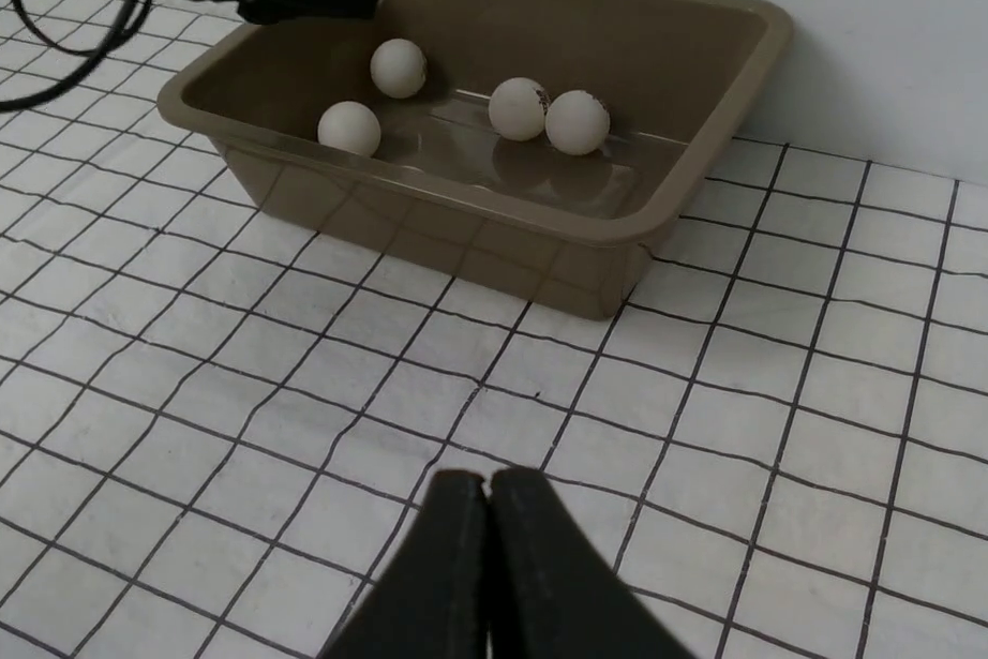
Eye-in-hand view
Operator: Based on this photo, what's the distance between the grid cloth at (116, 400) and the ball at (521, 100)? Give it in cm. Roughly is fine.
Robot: approximately 30 centimetres
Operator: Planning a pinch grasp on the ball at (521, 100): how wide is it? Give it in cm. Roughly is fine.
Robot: approximately 4 centimetres
